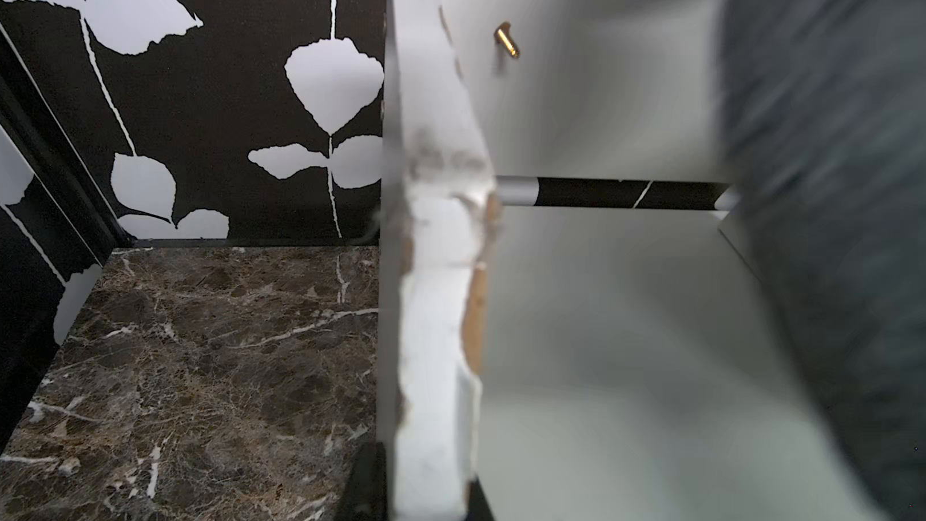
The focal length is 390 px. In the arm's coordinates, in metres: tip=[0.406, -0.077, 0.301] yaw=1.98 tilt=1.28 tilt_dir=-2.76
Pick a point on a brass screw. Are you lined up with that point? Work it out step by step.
Brass screw: pixel (501, 33)
Going straight down, the gripper lands at: (414, 459)
Offset right in the picture ~ 0.025 m
Offset up in the picture ~ 0.113 m
Picture right, in the arm's axes = (cos(yaw), sin(yaw)) = (cos(1.98), sin(1.98)) = (-0.398, 0.917)
Picture up, in the arm's axes = (-sin(yaw), cos(yaw)) = (-0.917, -0.398)
Move = offset right * picture right + offset up * picture up = 0.025 * (-0.398, 0.917) + 0.113 * (-0.917, -0.398) = (-0.114, -0.022) m
Target = tip + move = (0.406, -0.077) + (-0.114, -0.022) = (0.292, -0.099) m
Distance to move = sqrt((-0.114)**2 + (-0.022)**2) = 0.116 m
Lined up (within 0.02 m)? 0.116 >= 0.02, so no
